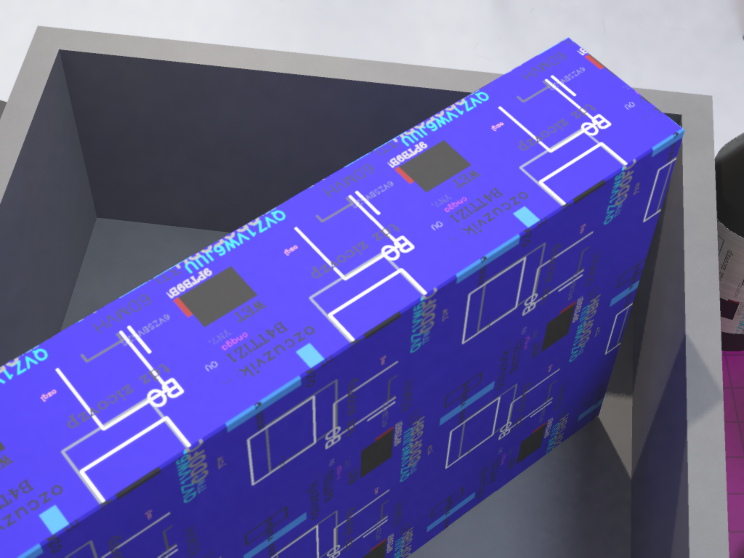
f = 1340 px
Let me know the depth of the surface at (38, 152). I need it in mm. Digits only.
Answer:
582
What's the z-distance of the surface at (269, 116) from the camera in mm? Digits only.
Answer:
611
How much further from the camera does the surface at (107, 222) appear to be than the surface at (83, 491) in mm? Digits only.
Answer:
306
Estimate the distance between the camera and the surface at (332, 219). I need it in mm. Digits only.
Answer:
440
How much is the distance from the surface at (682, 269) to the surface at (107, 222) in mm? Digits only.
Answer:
301
